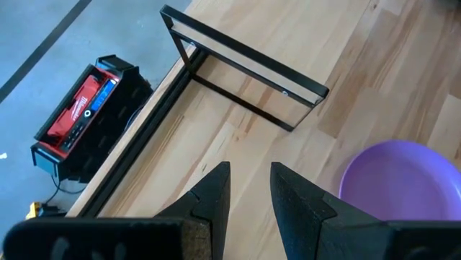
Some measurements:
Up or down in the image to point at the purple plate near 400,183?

down

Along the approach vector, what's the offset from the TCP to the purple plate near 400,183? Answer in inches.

8.8 inches

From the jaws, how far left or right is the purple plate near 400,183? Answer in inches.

right: 10.2 inches

